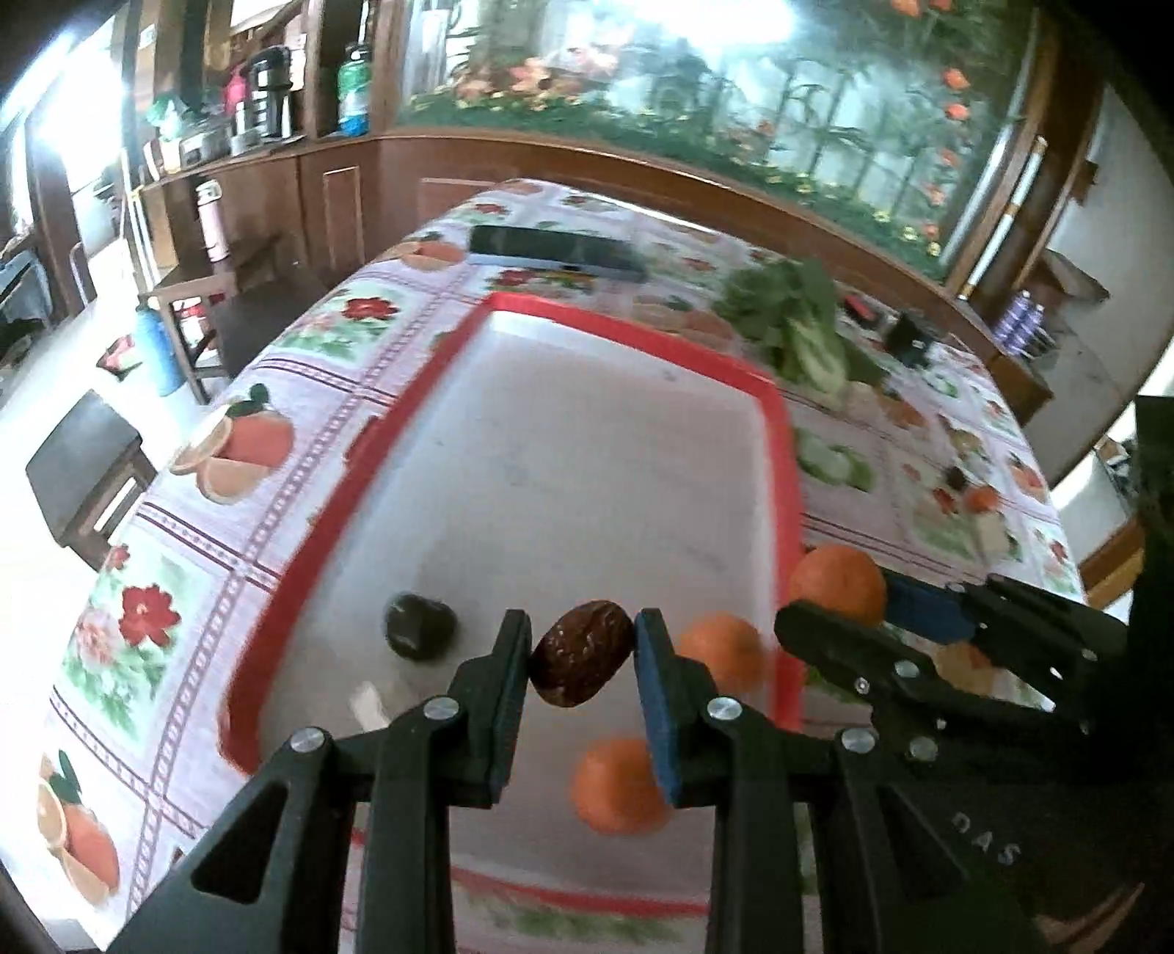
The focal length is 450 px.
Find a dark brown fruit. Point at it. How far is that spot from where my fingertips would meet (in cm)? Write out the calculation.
Where the fingertips would meet: at (579, 623), depth ≈ 13.1 cm
Dark brown fruit: at (588, 643), depth ≈ 11.0 cm
Ahead = object depth - fingertip depth = 11.0 - 13.1 = -2.1 cm
Right of the fingertips ≈ 0.2 cm
Down from the fingertips ≈ 0.0 cm
Total distance = √(ahead² + right² + down²) = √((-2.1)² + 0.2² + 0.0²) = 2.1 cm
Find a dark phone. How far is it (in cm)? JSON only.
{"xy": [491, 243], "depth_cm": 34.6}
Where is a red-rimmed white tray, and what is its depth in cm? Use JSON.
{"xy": [564, 455], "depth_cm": 23.2}
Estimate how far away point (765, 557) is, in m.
0.22
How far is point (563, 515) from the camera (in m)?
0.21
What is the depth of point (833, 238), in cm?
92.5
